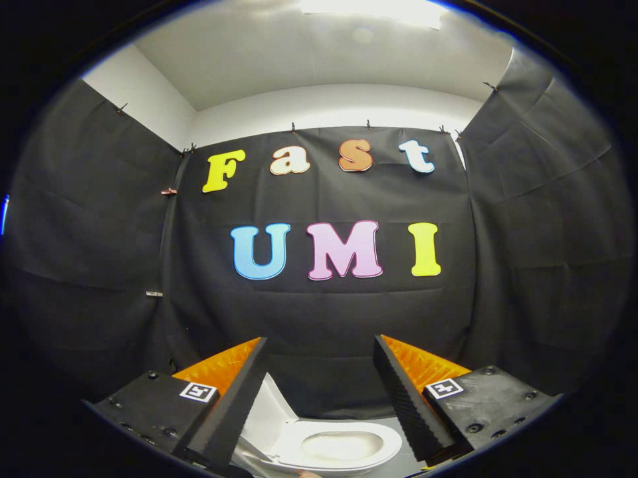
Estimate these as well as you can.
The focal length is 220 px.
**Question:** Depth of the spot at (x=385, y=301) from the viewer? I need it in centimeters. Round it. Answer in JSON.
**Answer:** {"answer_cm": 95}

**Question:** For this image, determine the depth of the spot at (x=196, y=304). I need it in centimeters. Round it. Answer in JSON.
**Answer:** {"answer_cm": 102}

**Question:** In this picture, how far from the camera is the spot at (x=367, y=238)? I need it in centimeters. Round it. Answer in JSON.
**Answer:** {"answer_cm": 107}

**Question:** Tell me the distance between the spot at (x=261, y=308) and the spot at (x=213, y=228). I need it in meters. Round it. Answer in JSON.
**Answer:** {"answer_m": 0.60}

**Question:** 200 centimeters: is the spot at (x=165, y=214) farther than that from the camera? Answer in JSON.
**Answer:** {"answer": false}

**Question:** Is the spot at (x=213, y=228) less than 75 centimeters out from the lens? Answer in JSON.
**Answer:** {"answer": false}

